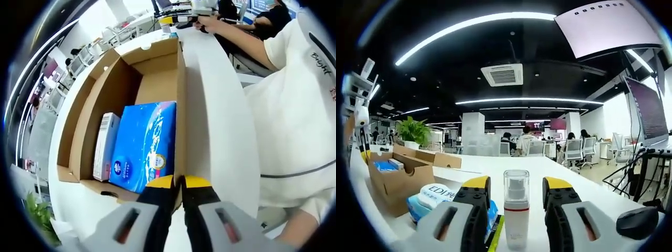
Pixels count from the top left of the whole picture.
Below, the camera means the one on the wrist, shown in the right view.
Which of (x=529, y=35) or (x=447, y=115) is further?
(x=447, y=115)

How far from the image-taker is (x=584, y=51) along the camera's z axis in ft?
1.11

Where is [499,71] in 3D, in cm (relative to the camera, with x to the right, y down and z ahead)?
(-31.7, -133.1, 236.9)

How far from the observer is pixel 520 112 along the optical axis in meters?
5.10

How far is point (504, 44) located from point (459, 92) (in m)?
2.43

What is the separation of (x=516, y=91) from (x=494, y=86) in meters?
0.97

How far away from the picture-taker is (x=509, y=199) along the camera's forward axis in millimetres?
93

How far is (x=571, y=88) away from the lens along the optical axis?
3.41 metres

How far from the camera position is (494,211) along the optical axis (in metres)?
0.14

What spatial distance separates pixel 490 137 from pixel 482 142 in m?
0.11

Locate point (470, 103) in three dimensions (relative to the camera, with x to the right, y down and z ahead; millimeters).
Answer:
(-1804, -1058, 4408)

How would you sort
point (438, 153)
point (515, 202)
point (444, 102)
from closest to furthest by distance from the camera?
point (515, 202) → point (438, 153) → point (444, 102)

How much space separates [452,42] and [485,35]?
723 millimetres

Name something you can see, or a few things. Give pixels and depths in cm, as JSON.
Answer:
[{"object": "spray bottle", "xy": [515, 209], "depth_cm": 8.8}]

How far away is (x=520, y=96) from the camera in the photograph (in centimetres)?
408.5

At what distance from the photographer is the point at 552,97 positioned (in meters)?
4.18

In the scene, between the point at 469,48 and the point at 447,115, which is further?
the point at 447,115

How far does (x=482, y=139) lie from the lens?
4.135 feet
